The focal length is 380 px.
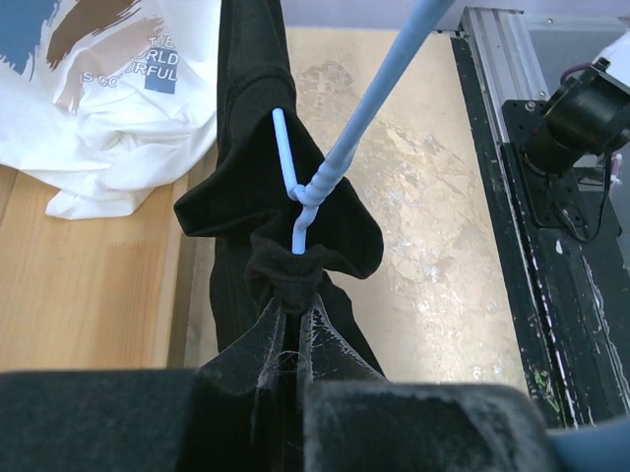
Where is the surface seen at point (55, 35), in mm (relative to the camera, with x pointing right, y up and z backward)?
(-285, 219, -408)

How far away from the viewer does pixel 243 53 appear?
17.6 centimetres

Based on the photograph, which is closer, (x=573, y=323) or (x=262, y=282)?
(x=262, y=282)

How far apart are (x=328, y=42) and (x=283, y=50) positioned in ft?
1.558

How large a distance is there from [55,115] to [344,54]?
396 millimetres

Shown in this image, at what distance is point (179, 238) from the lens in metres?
0.390

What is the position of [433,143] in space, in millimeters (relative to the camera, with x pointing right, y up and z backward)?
(156, 132, -524)

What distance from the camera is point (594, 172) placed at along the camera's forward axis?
19.99 inches

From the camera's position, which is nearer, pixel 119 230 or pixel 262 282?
pixel 262 282

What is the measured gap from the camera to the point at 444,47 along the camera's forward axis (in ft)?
1.968

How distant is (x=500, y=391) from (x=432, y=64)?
0.638 metres

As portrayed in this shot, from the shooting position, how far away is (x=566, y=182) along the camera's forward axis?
494 mm

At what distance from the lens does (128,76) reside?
428mm

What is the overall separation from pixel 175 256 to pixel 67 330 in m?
0.141

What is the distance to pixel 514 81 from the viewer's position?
57.2cm

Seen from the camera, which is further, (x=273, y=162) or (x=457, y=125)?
(x=457, y=125)

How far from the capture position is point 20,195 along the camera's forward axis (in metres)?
0.447
